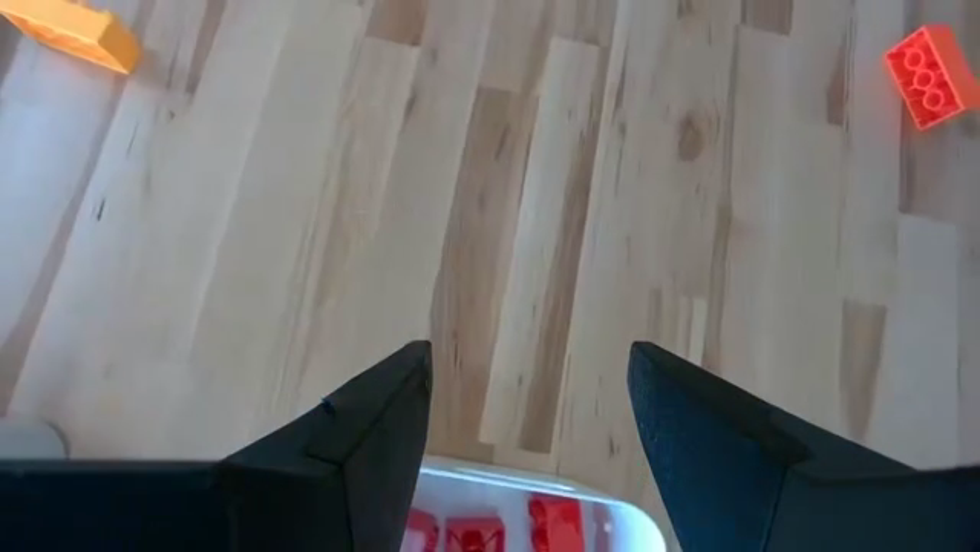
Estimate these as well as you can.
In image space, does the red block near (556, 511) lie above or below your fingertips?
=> Below.
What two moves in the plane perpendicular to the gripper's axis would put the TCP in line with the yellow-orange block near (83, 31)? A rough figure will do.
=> 0.25 m to the left, 0.09 m up.
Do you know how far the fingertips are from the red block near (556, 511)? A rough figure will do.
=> Approximately 0.20 m.
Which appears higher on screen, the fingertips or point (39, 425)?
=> The fingertips.
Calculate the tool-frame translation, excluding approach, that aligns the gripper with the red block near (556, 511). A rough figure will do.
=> 0.02 m to the right, 0.16 m down.
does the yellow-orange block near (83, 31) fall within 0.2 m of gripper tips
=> No.
